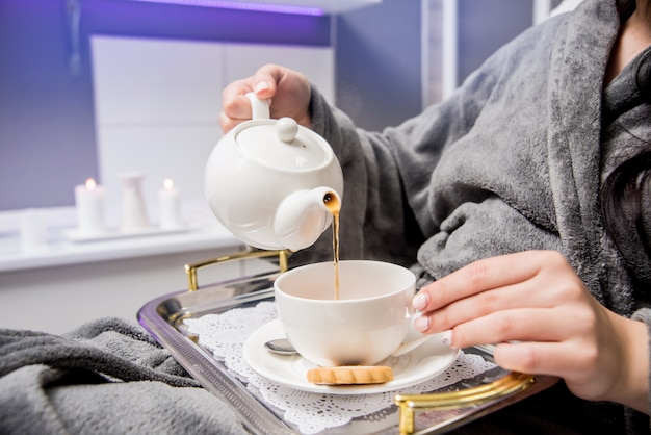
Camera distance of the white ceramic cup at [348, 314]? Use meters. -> 0.633 meters
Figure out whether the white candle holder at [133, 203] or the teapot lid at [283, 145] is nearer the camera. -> The teapot lid
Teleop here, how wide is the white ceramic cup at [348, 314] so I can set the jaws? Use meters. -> 0.097 meters
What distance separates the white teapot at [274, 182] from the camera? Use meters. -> 0.660 meters
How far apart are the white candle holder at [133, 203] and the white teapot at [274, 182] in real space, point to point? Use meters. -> 0.934 meters
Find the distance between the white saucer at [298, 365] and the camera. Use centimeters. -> 68.3 centimeters
